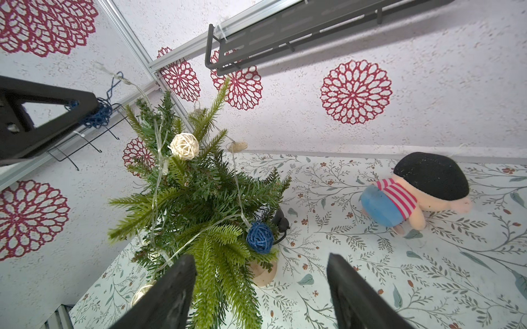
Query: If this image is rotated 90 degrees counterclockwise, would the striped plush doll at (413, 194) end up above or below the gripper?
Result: Above
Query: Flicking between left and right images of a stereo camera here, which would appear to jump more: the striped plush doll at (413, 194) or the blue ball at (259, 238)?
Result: The blue ball
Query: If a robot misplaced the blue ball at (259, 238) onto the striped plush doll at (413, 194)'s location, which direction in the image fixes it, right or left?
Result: Left
